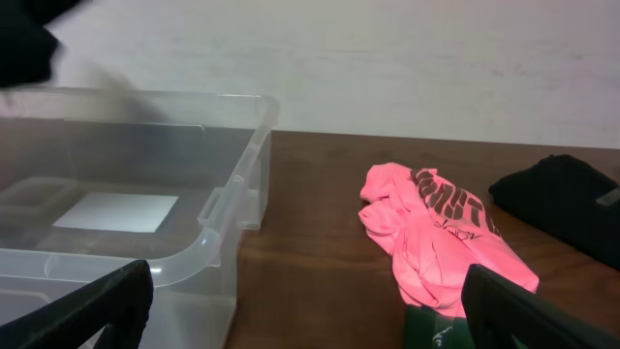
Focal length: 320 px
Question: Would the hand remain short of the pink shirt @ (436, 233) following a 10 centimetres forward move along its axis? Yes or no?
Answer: yes

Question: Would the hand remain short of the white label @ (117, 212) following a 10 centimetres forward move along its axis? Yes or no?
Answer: yes

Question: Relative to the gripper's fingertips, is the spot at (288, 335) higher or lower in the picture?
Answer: The spot at (288, 335) is lower in the picture.

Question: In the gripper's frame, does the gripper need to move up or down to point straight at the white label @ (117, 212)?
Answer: The gripper should go down.

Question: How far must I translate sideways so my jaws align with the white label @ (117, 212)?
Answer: Maybe 22.9 centimetres to the left.

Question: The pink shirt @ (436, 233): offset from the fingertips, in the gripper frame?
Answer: You'd move 12.5 centimetres to the right, 11.0 centimetres down and 18.4 centimetres forward.

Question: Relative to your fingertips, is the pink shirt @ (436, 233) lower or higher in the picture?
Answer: In the picture, the pink shirt @ (436, 233) appears higher than the fingertips.

